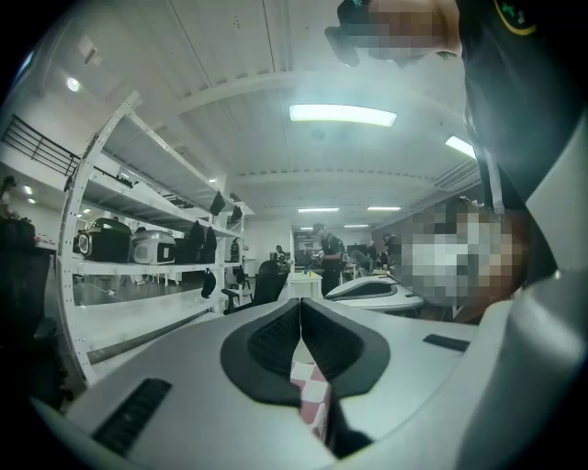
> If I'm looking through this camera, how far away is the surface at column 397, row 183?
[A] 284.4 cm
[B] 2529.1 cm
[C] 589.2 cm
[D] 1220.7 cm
[A] 284.4 cm
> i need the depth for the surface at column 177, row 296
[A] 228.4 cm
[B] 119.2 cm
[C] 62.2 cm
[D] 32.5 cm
[B] 119.2 cm
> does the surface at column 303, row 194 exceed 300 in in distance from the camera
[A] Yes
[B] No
[B] No
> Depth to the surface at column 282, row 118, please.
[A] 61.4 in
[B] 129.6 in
[A] 61.4 in
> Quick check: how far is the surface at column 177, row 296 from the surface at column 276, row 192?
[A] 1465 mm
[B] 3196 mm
[B] 3196 mm
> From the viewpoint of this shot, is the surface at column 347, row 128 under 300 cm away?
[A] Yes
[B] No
[A] Yes
